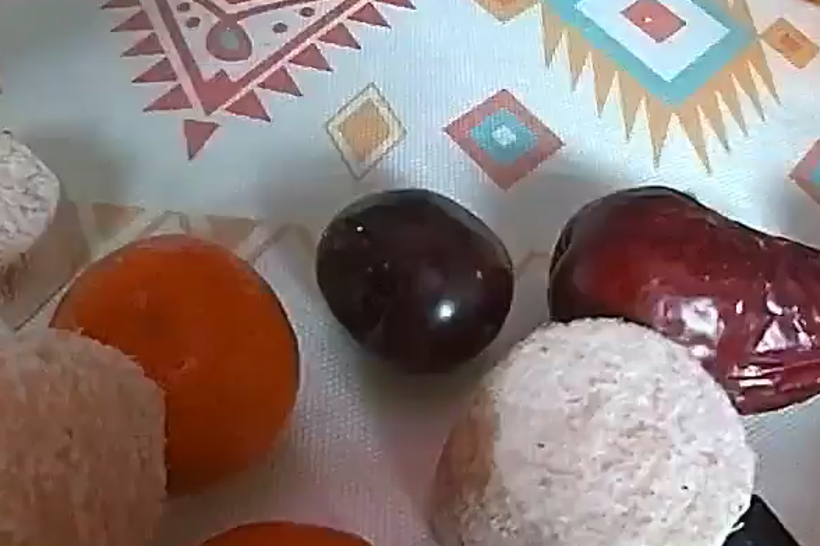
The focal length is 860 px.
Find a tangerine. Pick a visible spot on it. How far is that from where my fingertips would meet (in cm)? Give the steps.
Where the fingertips would meet: pixel (332, 475), depth ≈ 13.1 cm
Tangerine: pixel (179, 302), depth ≈ 10.3 cm
Forward = object depth - fingertip depth = 10.3 - 13.1 = -2.8 cm
Right of the fingertips ≈ -1.9 cm
Down from the fingertips ≈ -2.9 cm
Straight-line distance = √(forward² + right² + down²) = √((-2.8)² + (-1.9)² + (-2.9)²) = 4.5 cm
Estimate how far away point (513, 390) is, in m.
0.094
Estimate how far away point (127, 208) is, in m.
0.148
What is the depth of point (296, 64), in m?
0.170
